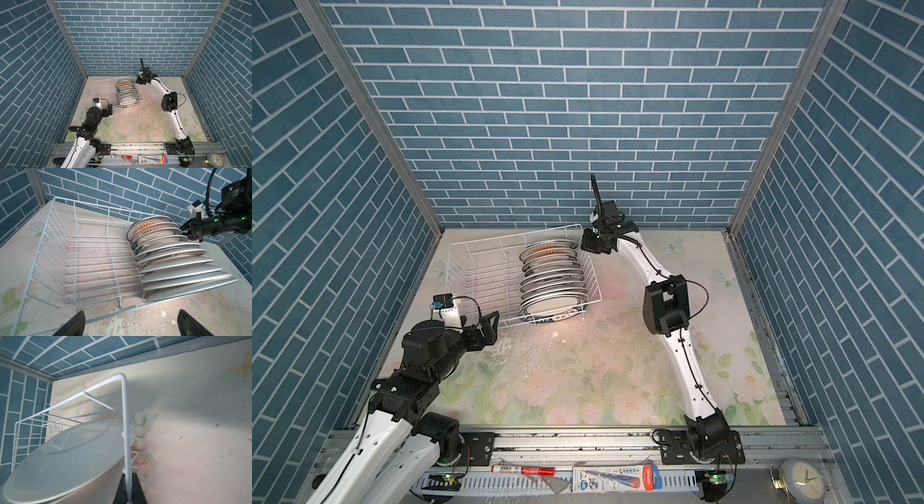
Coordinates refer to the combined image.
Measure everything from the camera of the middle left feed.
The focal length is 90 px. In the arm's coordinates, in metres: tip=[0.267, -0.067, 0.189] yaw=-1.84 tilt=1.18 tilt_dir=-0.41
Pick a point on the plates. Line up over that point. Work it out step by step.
Plates: pixel (181, 275)
Where the gripper would land: (106, 332)
Gap right in the image ≈ 0.109 m
Gap up in the image ≈ 0.070 m
Image right, in the arm's axes = (cos(yaw), sin(yaw)) = (cos(-1.84), sin(-1.84)) = (-0.266, -0.964)
Image up, in the arm's axes = (-sin(yaw), cos(yaw)) = (0.964, -0.266)
Move = gap right × image right + gap up × image up = 0.109 × (-0.266, -0.964) + 0.070 × (0.964, -0.266) = (0.038, -0.124) m
New position = tip + move = (0.267, -0.067) + (0.038, -0.124) = (0.305, -0.191) m
Distance to move = √(0.038² + (-0.124)²) = 0.130 m
Lined up already (within 0.02 m)? 0.130 ≥ 0.02, so no
